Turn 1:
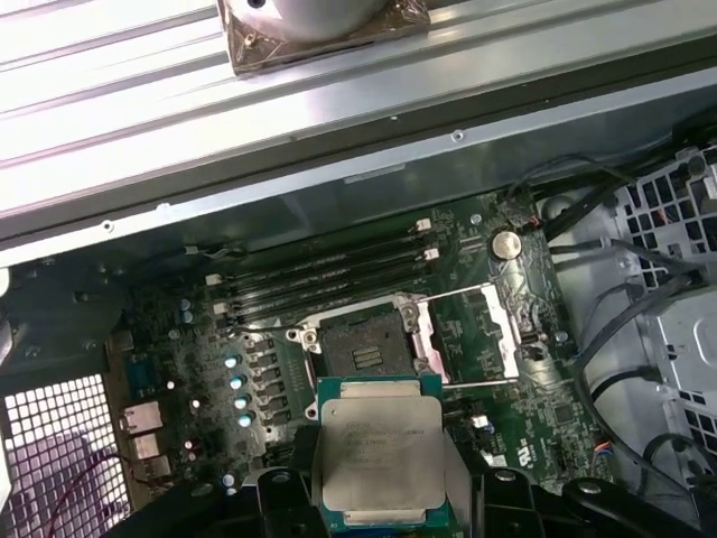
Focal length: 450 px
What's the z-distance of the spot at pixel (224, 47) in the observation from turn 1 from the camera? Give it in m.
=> Approximately 0.356 m.
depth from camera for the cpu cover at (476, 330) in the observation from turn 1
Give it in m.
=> I'd say 0.311 m.
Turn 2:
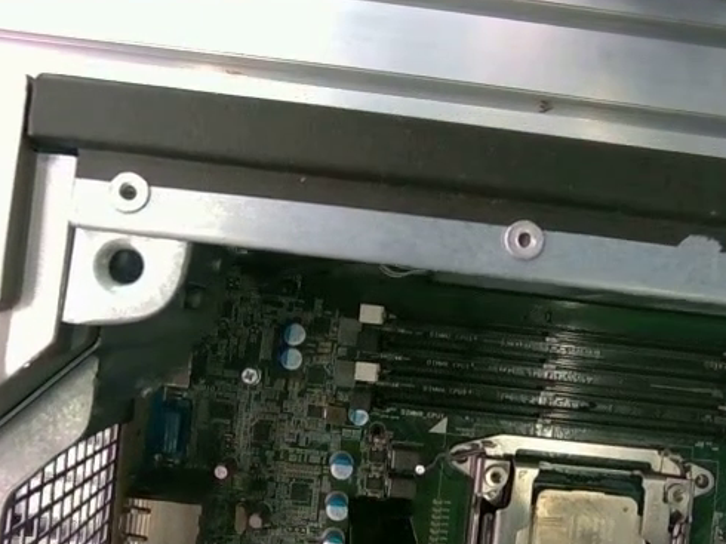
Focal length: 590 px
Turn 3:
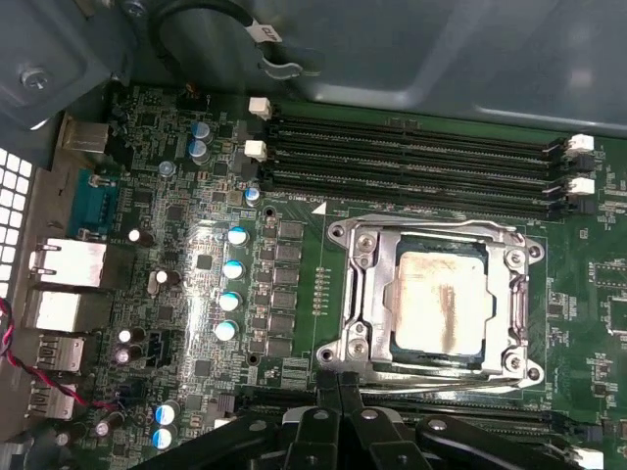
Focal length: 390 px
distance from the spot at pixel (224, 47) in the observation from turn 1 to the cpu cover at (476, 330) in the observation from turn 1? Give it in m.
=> The distance is about 0.296 m.
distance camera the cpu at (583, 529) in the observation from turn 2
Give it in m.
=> The cpu at (583, 529) in the observation from turn 2 sits about 0.215 m away.
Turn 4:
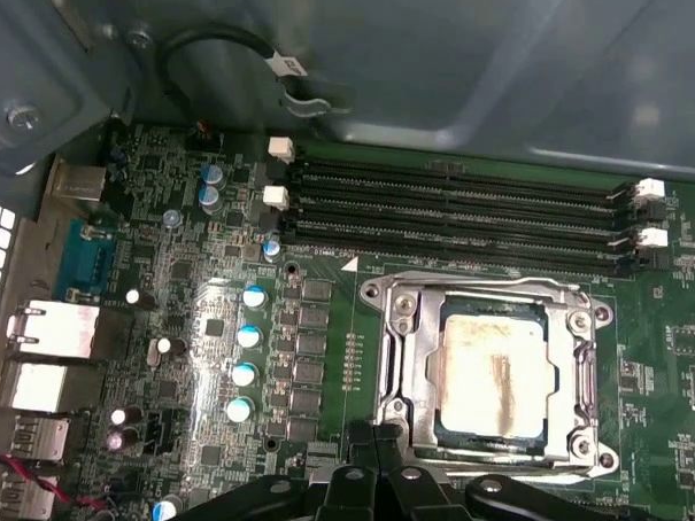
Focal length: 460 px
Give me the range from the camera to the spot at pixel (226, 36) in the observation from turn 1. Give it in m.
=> It's about 0.345 m away.
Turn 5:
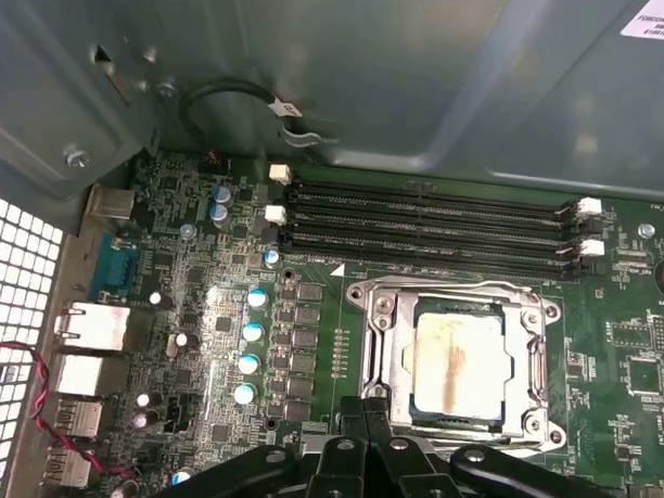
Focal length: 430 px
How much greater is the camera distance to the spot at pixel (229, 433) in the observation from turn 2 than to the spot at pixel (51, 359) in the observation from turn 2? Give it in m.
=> I'd say 0.138 m.
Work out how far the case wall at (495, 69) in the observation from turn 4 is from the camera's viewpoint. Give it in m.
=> The case wall at (495, 69) in the observation from turn 4 sits about 0.148 m away.
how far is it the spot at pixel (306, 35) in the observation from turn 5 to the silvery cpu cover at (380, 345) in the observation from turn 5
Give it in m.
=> Straight line: 0.127 m.
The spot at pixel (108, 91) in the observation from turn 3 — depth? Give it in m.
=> 0.183 m or so.
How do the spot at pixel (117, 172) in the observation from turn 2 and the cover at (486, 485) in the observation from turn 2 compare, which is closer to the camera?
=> The spot at pixel (117, 172) in the observation from turn 2.
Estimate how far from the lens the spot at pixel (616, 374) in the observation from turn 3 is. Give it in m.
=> Roughly 0.177 m from the viewpoint.
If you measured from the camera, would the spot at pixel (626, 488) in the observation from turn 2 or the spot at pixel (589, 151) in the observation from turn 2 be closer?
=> The spot at pixel (589, 151) in the observation from turn 2 is closer to the camera.
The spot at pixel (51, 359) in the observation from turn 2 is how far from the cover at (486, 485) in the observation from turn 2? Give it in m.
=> Just about 0.177 m.
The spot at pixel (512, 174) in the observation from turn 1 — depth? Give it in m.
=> 0.288 m from the camera.
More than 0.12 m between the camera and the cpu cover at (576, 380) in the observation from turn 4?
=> Yes.
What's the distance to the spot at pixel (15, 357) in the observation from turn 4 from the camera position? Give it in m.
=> I'd estimate 0.140 m.
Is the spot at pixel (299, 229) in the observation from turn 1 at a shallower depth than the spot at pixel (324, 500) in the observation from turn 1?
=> No.
